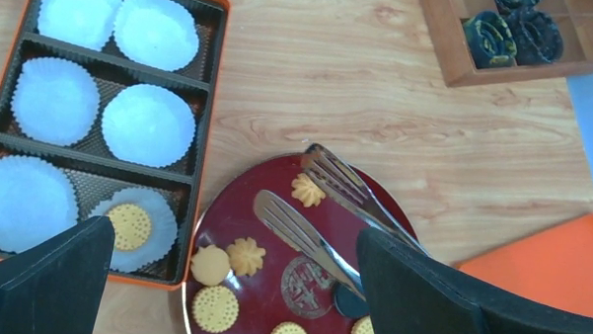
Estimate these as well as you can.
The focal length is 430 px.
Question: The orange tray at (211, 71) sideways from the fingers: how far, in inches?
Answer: 1.2 inches left

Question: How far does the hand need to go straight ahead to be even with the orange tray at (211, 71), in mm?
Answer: 302 millimetres

